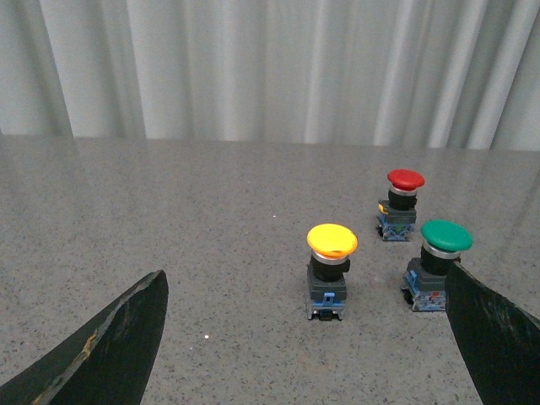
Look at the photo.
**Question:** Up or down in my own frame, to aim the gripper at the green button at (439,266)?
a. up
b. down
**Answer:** b. down

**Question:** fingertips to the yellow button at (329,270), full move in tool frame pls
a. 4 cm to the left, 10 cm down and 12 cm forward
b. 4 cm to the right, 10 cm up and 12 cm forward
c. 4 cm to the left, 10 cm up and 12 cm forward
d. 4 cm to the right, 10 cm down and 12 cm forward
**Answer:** d. 4 cm to the right, 10 cm down and 12 cm forward

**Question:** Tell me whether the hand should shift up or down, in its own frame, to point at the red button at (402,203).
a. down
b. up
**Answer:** a. down

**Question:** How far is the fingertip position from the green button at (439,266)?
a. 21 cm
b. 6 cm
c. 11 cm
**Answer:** a. 21 cm

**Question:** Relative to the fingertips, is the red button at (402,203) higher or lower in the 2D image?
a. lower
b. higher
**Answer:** b. higher

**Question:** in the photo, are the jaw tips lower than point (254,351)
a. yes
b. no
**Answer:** b. no

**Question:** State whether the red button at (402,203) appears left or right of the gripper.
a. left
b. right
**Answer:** b. right

